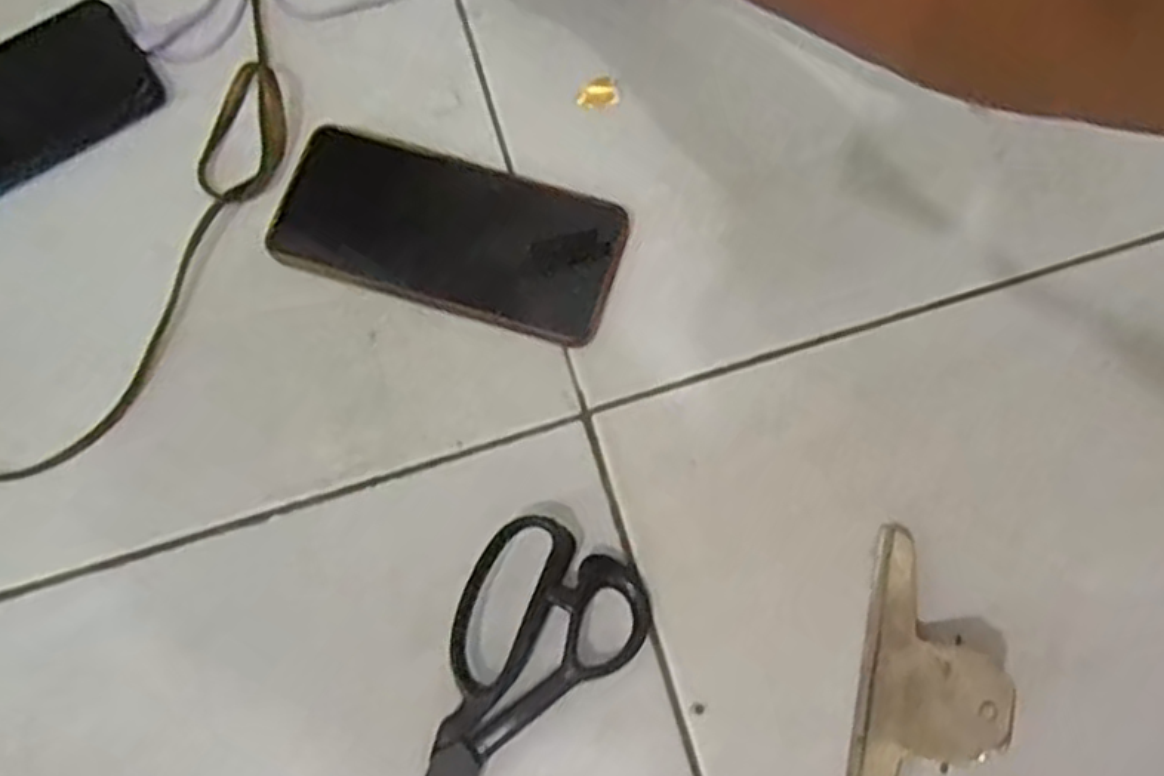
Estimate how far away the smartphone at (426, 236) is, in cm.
46.9
